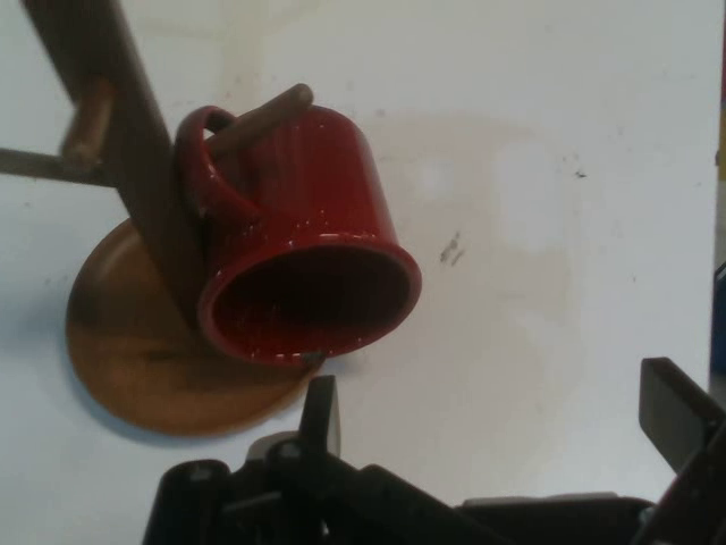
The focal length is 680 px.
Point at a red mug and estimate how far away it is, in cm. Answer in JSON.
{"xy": [311, 278], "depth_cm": 36.3}
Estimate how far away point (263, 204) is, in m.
0.285
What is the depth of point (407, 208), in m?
0.437
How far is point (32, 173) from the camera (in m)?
0.259
